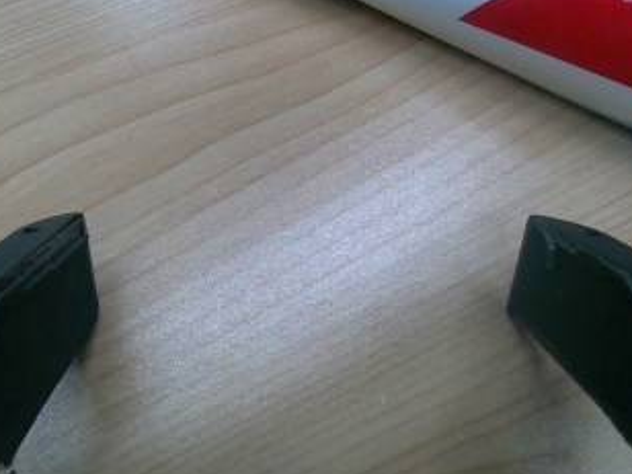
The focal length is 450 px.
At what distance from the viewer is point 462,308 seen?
10.5 cm

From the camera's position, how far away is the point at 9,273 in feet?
0.199

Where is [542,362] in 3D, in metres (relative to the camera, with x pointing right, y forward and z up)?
(0.050, 0.102, -0.028)

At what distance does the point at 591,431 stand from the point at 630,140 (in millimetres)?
79

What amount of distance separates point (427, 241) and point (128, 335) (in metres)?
0.073

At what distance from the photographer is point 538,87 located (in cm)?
13.4

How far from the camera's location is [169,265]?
0.329 ft

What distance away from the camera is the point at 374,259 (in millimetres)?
107

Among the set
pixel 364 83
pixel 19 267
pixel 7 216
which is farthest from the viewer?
pixel 364 83

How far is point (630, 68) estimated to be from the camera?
11.1 cm

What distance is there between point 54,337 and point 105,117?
0.066 metres

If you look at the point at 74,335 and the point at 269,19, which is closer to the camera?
the point at 74,335

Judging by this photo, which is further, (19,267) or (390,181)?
(390,181)

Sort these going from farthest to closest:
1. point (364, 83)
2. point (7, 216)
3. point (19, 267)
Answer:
point (364, 83) → point (7, 216) → point (19, 267)

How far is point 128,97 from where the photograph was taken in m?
0.117

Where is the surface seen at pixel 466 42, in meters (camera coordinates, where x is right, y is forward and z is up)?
(0.041, 0.126, 0.053)

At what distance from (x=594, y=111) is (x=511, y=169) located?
30 millimetres

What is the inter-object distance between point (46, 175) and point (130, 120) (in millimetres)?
26

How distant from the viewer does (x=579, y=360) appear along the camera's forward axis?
0.077m

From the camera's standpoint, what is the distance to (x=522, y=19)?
0.115 meters

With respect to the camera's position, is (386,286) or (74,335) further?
(386,286)

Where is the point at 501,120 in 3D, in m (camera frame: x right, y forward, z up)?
(0.051, 0.127, 0.032)

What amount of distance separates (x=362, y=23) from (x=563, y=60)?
0.056m
